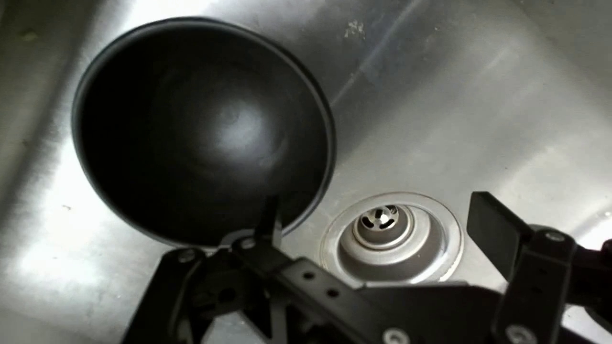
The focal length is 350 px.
Operator: Judge whether the round steel drain at (392, 241) lies more than 500 millimeters away from the camera.
Options: No | Yes
Robot: No
Operator: Find the distance between the surface at (463, 100) and the camera.
Options: 226 millimeters | 150 millimeters | 341 millimeters
Robot: 226 millimeters
Operator: From where this photo was taken, how far away is the surface at (14, 65)?
Options: 406 millimeters | 85 millimeters | 39 millimeters | 185 millimeters
Robot: 185 millimeters
